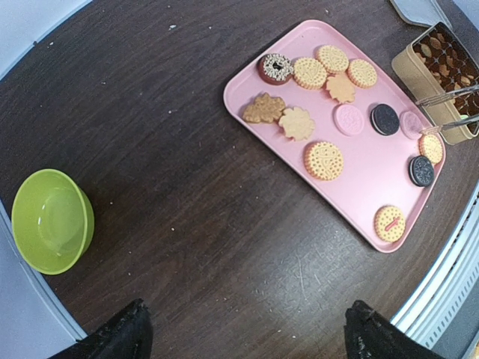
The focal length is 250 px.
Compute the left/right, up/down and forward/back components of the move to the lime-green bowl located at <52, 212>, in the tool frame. 24.0 cm left / 4.3 cm down / 14.6 cm forward.
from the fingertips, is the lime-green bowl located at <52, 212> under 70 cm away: Yes.
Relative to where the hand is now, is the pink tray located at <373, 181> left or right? Right.
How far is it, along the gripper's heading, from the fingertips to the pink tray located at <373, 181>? 21.9 cm.
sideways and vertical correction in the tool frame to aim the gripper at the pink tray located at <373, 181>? 16.4 cm right / 3.1 cm down.
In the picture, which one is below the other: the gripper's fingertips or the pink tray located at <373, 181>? The gripper's fingertips.
